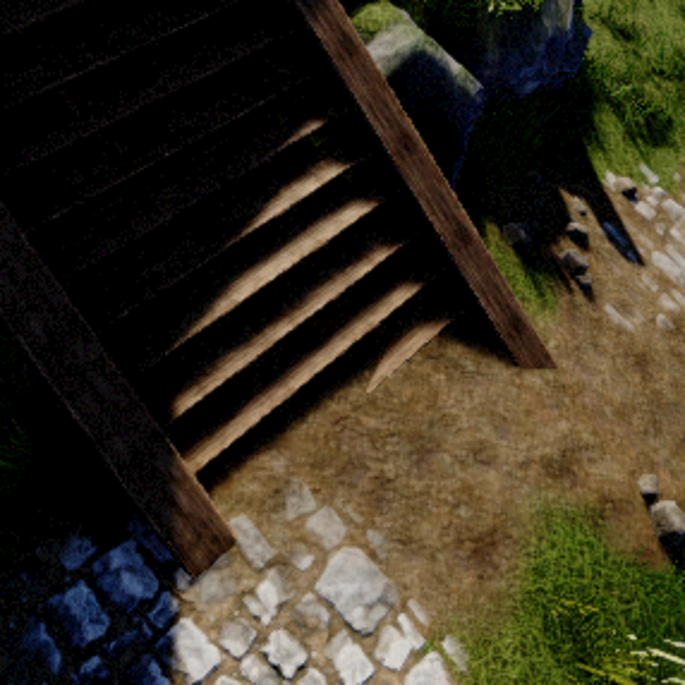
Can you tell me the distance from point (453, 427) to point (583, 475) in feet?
3.78

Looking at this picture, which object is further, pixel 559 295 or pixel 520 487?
pixel 559 295

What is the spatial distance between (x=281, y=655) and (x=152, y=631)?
2.65 ft

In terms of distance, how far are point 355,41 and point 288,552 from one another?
3.88 meters

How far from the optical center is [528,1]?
6.92 m

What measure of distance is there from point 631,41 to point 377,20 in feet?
21.7

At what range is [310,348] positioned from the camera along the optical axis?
591 centimetres

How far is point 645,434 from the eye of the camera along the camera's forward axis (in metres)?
6.83

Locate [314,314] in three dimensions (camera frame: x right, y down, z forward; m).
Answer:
(-0.19, -0.24, 5.86)

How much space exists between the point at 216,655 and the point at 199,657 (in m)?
0.10

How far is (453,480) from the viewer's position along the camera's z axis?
19.2 ft

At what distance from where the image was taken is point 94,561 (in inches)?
204

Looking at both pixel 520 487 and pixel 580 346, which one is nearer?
pixel 520 487

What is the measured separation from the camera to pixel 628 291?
8.08 metres

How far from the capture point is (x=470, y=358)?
6371 mm

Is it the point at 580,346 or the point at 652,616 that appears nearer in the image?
the point at 652,616

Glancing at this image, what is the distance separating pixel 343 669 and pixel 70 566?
183cm

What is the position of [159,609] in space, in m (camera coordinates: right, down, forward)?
(-1.11, 1.61, 5.11)

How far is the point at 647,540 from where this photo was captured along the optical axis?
20.6 feet

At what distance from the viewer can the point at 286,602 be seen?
524 cm

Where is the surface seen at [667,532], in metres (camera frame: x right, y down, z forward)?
(2.66, 1.50, 6.32)
